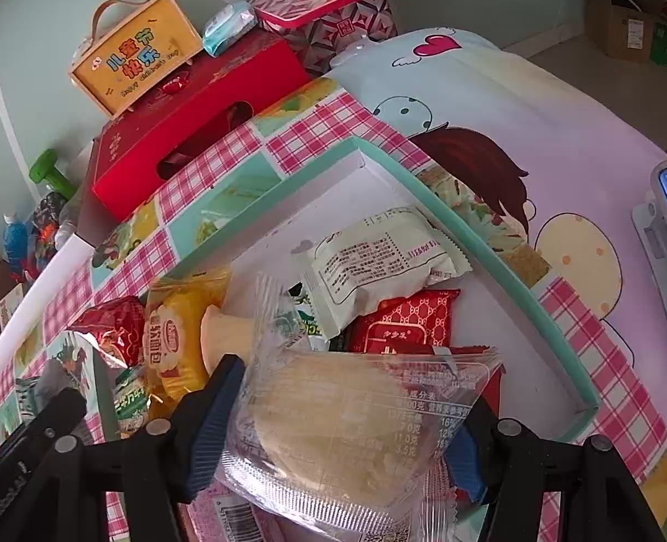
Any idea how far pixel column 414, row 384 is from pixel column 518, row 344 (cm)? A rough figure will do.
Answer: 10
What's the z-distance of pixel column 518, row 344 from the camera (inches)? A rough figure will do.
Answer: 6
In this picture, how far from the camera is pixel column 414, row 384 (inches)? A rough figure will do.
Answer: 4
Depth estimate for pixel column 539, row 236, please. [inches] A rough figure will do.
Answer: 7
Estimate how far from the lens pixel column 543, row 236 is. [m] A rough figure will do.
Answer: 0.18
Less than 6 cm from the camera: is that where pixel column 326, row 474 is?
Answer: no
